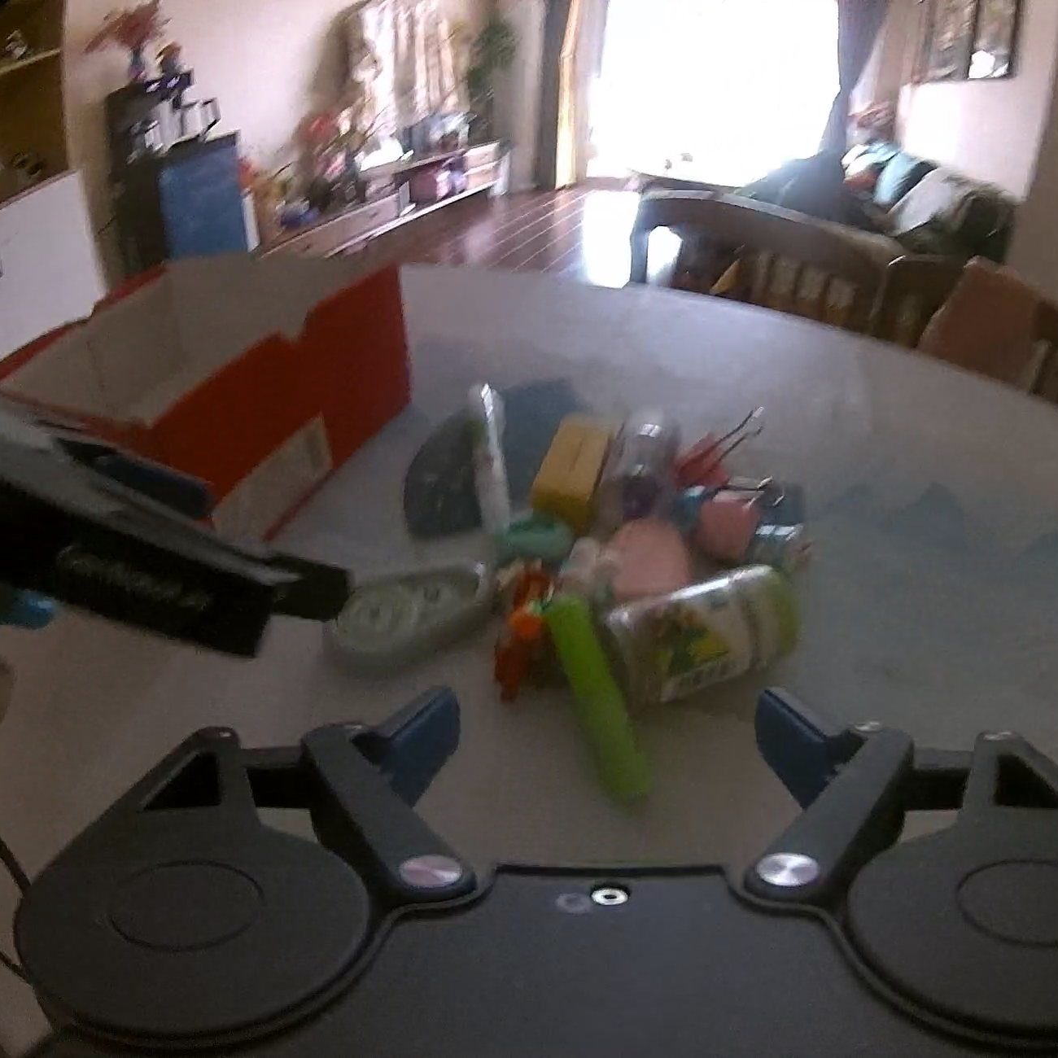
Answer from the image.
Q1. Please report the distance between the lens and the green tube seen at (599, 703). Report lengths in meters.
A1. Approximately 0.231 m.

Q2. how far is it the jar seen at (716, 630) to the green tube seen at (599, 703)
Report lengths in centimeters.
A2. Approximately 5.5 cm.

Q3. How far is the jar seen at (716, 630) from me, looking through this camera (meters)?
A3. Approximately 0.236 m.

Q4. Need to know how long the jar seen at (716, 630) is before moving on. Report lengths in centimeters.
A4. Approximately 8.2 cm.

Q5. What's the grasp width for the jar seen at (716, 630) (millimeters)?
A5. Approximately 42 mm.

